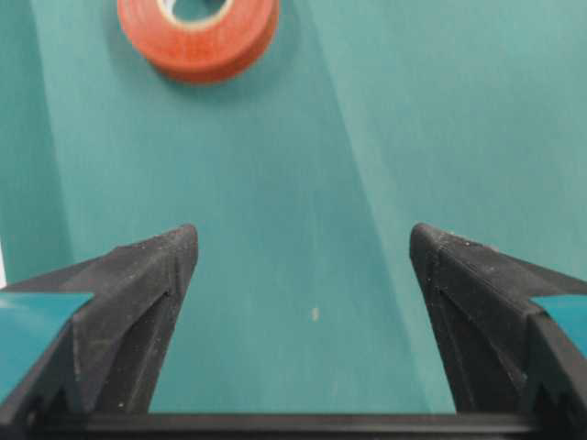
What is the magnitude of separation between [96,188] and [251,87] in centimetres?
8.7

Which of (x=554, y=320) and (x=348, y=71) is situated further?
(x=348, y=71)

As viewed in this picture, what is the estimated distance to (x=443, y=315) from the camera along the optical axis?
0.140m

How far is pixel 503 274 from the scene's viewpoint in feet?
0.383

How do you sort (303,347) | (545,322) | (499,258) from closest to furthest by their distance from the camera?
(545,322)
(499,258)
(303,347)

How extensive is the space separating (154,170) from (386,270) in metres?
0.116

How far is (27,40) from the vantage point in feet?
0.957

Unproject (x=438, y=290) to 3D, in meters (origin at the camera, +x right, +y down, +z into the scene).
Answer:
(0.038, 0.018, 0.143)

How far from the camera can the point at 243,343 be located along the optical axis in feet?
0.836

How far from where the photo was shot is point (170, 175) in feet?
0.893

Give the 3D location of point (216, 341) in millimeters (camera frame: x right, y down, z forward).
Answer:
(-30, 55, 256)

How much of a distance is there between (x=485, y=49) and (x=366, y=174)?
0.082 m

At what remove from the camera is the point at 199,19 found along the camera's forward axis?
286 millimetres

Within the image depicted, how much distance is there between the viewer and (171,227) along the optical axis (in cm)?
26.7

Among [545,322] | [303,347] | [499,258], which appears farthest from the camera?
[303,347]

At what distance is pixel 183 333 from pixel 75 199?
8.2cm

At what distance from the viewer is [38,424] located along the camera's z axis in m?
0.085

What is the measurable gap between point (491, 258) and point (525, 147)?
0.152m

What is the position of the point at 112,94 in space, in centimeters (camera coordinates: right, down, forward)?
(-8.4, -5.9, 28.2)

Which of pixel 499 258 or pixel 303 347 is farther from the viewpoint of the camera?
pixel 303 347

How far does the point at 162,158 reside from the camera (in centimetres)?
27.4

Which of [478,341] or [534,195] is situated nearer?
[478,341]

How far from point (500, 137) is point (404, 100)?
46 mm
